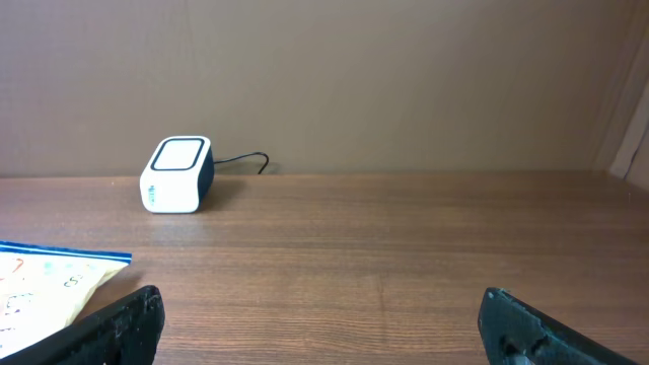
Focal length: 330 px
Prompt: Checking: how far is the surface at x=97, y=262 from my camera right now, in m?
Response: roughly 0.347 m

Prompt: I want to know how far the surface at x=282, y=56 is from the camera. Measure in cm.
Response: roughly 54.9 cm

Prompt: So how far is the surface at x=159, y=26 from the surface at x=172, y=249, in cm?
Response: roughly 36.6 cm

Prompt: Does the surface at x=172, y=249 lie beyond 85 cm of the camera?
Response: no

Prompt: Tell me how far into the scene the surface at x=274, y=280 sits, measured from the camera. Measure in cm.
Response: roughly 36.7 cm

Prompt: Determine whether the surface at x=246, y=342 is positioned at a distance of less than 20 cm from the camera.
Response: no

